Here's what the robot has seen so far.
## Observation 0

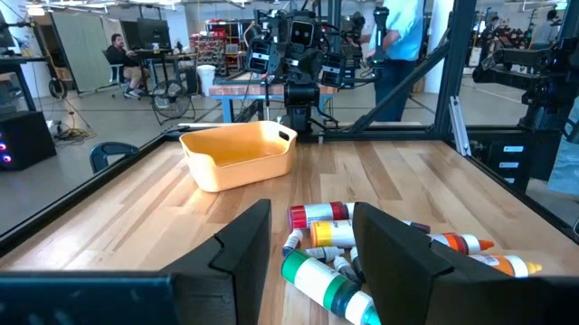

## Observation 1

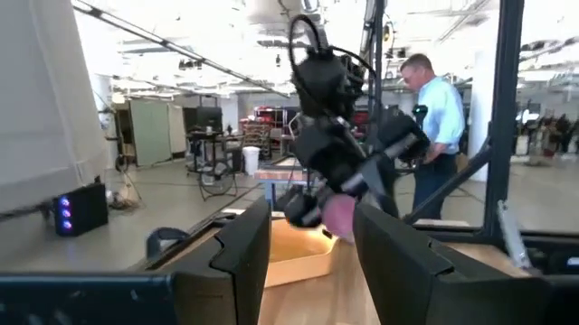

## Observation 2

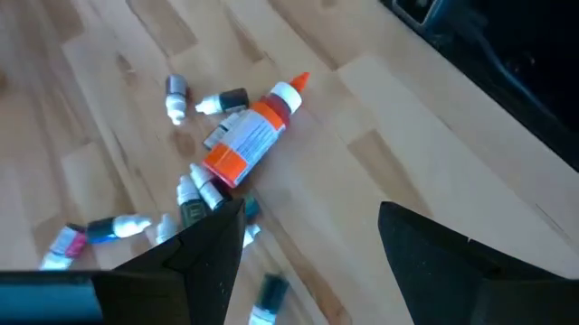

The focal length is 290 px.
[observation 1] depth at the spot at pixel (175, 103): 5376 mm
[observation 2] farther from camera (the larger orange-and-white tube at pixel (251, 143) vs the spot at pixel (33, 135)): the spot at pixel (33, 135)
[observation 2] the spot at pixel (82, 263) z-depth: 240 mm
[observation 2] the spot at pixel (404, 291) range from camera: 88 mm
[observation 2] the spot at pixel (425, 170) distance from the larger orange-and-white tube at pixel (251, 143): 145 mm
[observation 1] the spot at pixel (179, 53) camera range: 4932 mm
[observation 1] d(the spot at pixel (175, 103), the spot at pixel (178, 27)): 1405 mm
